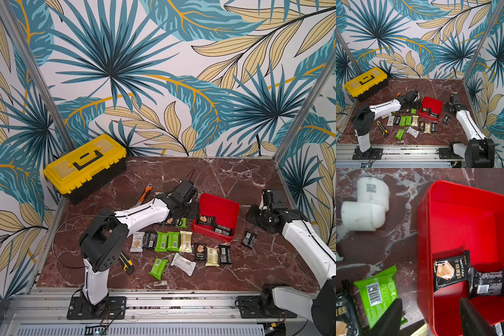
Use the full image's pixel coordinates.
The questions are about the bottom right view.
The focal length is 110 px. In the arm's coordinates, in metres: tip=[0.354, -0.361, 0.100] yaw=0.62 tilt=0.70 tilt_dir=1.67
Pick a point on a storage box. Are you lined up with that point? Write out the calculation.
Storage box: pixel (468, 221)
Going straight down, the gripper lands at: (411, 282)
Offset right in the picture ≈ 0.114 m
Offset up in the picture ≈ 0.104 m
Picture right, in the arm's axes = (cos(yaw), sin(yaw)) = (cos(0.62), sin(0.62)) = (0.814, 0.581)
Picture up, in the arm's axes = (-sin(yaw), cos(yaw)) = (-0.581, 0.814)
Move = offset right × picture right + offset up × picture up = 0.114 × (0.814, 0.581) + 0.104 × (-0.581, 0.814) = (0.032, 0.151) m
Goal = tip + move = (0.354, -0.361) + (0.032, 0.151) = (0.386, -0.210) m
Length of the move = √(0.032² + 0.151²) = 0.154 m
Lined up (within 0.02 m)? 0.154 ≥ 0.02, so no
